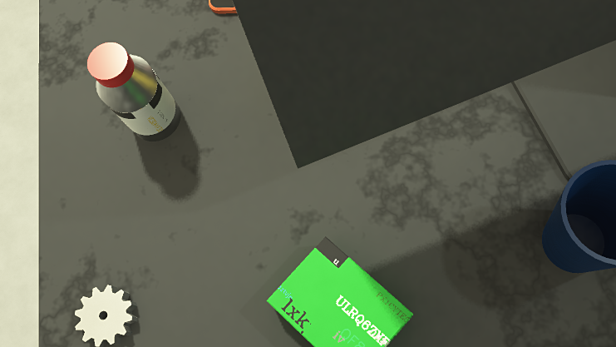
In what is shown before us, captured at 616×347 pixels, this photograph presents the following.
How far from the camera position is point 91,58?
450mm

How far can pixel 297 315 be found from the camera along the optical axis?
45.0cm

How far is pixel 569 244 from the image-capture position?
15.61 inches

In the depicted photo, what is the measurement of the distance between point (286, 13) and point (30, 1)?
171.0 centimetres

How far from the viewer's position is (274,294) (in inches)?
17.96

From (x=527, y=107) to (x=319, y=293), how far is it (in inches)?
8.92

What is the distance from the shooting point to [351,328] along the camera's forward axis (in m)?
0.44

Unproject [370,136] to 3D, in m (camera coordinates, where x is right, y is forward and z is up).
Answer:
(0.042, 0.413, 0.024)

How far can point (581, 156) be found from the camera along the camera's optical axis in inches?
18.96

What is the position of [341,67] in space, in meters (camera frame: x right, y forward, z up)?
(0.017, 0.311, 0.053)

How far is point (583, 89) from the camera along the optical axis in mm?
499

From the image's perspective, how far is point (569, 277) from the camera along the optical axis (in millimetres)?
464
